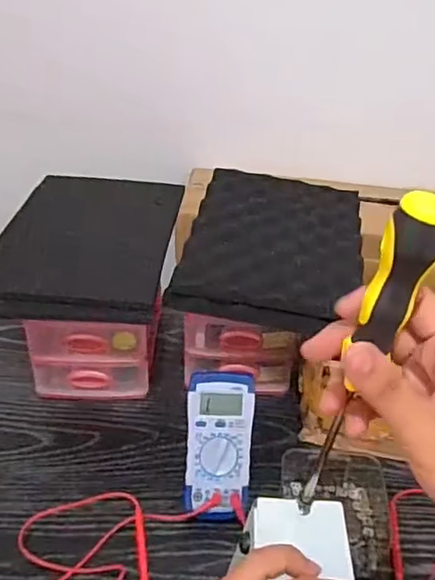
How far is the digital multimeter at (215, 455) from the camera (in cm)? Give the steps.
Endpoints: (220, 371), (216, 520)
Real span ≈ 15.1 cm
Apparent span = √((220 − 216)² + (520 − 371)²) = 149 px
Focal length ≈ 570 px
Distance = focal length × real span / apparent span = 570 × 15.1 / 149 = 57.8 cm
